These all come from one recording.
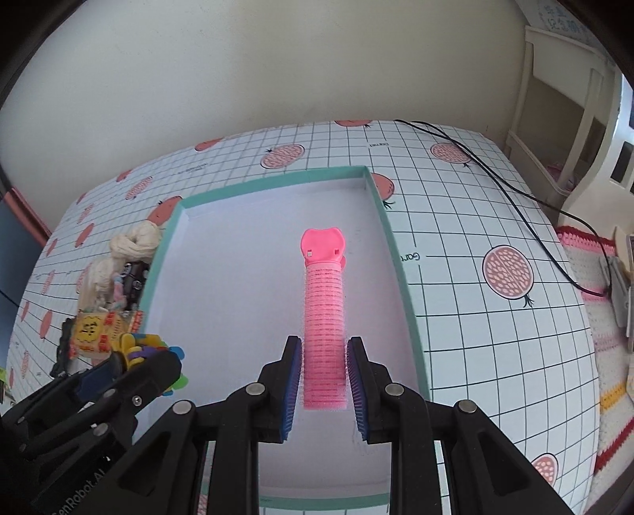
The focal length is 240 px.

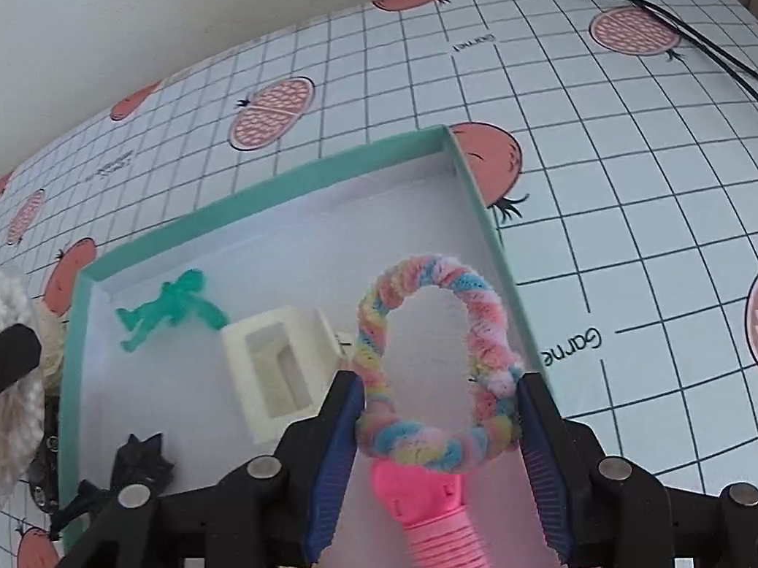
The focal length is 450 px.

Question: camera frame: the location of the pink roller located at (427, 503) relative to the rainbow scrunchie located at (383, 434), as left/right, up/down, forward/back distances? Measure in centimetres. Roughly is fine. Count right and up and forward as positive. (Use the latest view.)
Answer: 1, -3, 2

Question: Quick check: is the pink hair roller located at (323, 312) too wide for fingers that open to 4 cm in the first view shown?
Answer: no

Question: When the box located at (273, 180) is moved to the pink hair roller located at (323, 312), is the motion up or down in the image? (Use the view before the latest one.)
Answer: down

